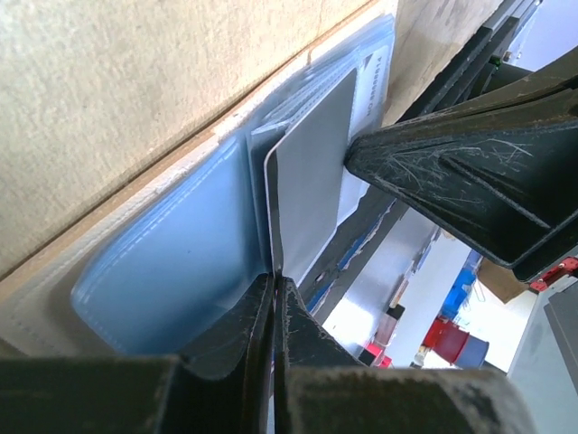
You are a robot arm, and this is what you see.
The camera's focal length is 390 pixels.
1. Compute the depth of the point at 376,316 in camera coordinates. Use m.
It's about 0.599m away.
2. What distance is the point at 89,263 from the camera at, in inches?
3.1in.
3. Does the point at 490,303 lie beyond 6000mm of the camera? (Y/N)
N
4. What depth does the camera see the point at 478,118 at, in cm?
About 14.0cm from the camera.
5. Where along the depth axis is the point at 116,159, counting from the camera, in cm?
Estimated at 7.8cm.
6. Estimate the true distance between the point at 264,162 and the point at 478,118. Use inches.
Roughly 3.3in.
